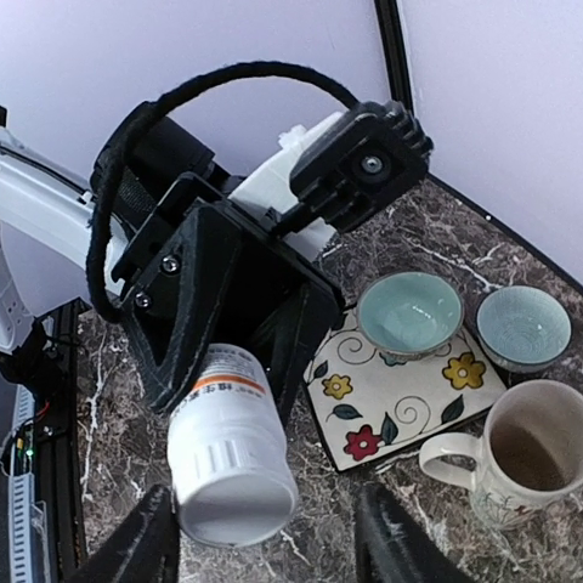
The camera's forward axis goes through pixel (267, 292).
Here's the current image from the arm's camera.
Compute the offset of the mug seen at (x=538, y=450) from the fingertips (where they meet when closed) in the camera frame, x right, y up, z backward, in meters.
(0.237, -0.085, -0.199)
